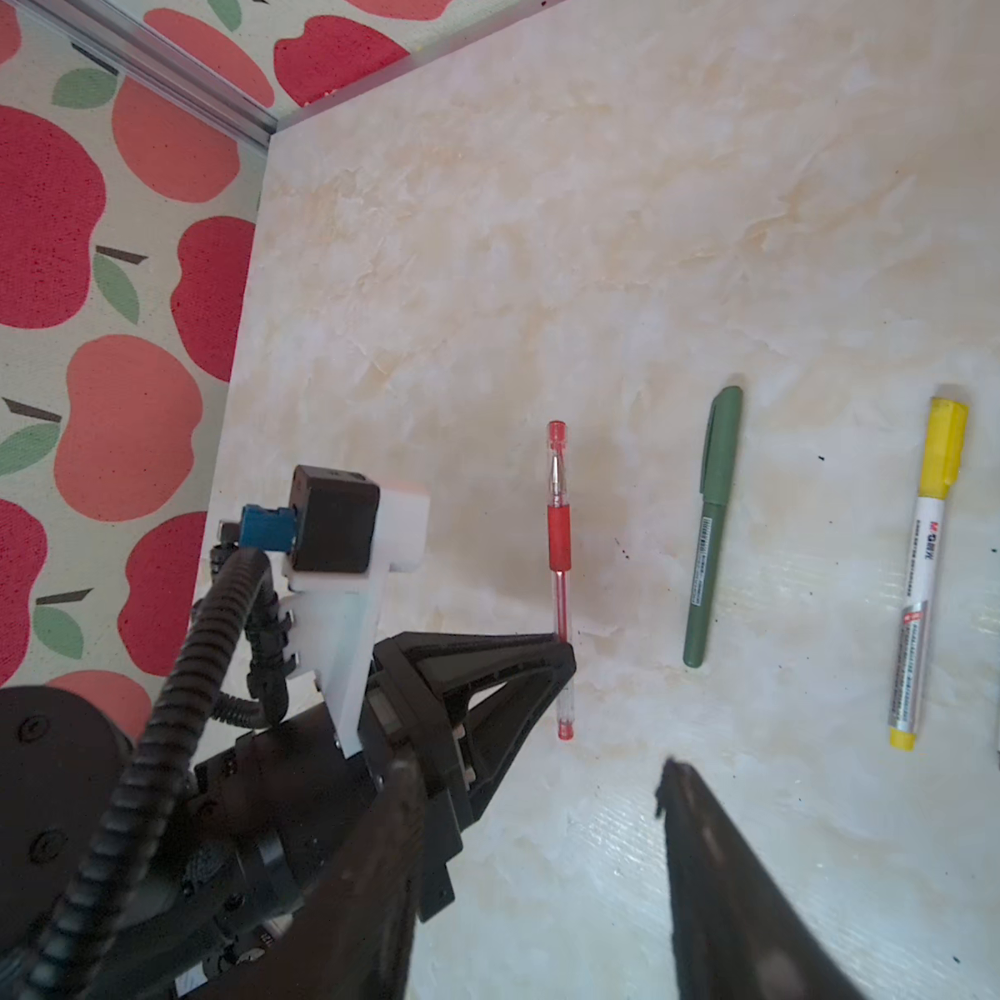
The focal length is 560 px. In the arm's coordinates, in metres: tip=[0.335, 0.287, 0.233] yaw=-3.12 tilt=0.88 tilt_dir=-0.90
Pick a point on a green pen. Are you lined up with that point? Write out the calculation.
Green pen: pixel (728, 401)
Where the gripper would land if lowered vertically: (800, 661)
Gap right in the picture ≈ -0.020 m
Gap up in the picture ≈ 0.122 m
Picture right, in the arm's axes = (cos(yaw), sin(yaw)) = (cos(-3.12), sin(-3.12)) = (-1.000, -0.022)
Picture up, in the arm's axes = (-sin(yaw), cos(yaw)) = (0.022, -1.000)
Move = gap right · picture right + gap up · picture up = -0.020 · (-1.000, -0.022) + 0.122 · (0.022, -1.000) = (0.023, -0.122) m
Goal = tip + move = (0.335, 0.287) + (0.023, -0.122) = (0.358, 0.165) m
Distance to move = √(0.023² + (-0.122)²) = 0.124 m
Lined up (within 0.02 m)? 0.124 ≥ 0.02, so no
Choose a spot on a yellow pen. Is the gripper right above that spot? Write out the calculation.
Yellow pen: pixel (945, 425)
Where the gripper would land if lowered vertically: (800, 661)
Gap right in the picture ≈ 0.068 m
Gap up in the picture ≈ 0.096 m
Picture right, in the arm's axes = (cos(yaw), sin(yaw)) = (cos(-3.12), sin(-3.12)) = (-1.000, -0.022)
Picture up, in the arm's axes = (-sin(yaw), cos(yaw)) = (0.022, -1.000)
Move = gap right · picture right + gap up · picture up = 0.068 · (-1.000, -0.022) + 0.096 · (0.022, -1.000) = (-0.066, -0.097) m
Goal = tip + move = (0.335, 0.287) + (-0.066, -0.097) = (0.269, 0.190) m
Distance to move = √((-0.066)² + (-0.097)²) = 0.117 m
Lined up (within 0.02 m)? 0.117 ≥ 0.02, so no
